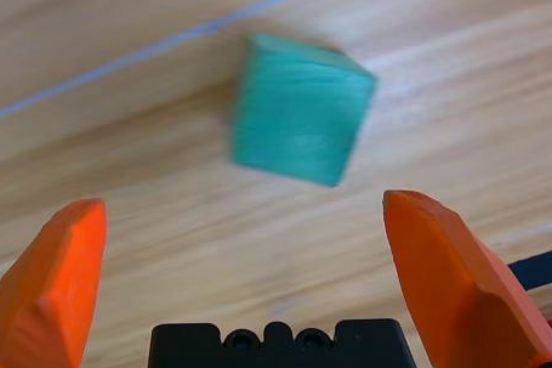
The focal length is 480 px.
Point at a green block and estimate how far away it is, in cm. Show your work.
Position in the image: (300, 109)
Opposite edges: (236, 95), (361, 125)
Size in pixels = sqrt((361 - 236)^2 + (125 - 95)^2) = 129 px
Physical size ≈ 4.5 cm
Depth = focal length * physical size / size in pixels = 480 * 4.5 / 129 = 16.7 cm
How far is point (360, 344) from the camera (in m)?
0.08
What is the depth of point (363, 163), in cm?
21.8
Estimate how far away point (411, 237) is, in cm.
12.0
